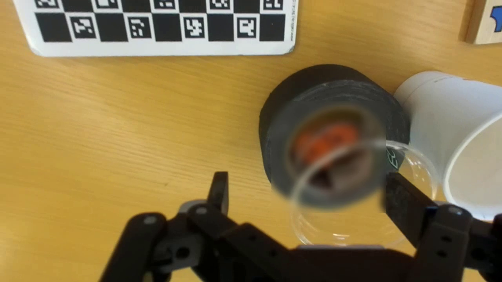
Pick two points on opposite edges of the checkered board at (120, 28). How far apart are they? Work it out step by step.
Real span ≈ 19.9 cm
Opposite edges: (23, 28), (296, 28)
Span in pixels = 296 − 23 = 273 px
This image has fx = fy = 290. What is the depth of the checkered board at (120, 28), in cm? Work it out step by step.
Distance from the camera = focal length × real span / span in pixels = 290 × 19.9 / 273 = 21.1 cm
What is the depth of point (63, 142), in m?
0.273
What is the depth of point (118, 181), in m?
0.297
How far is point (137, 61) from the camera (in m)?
0.240
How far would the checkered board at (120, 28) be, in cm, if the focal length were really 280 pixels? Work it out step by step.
Distance from the camera = focal length × real span / span in pixels = 280 × 19.9 / 273 = 20.4 cm
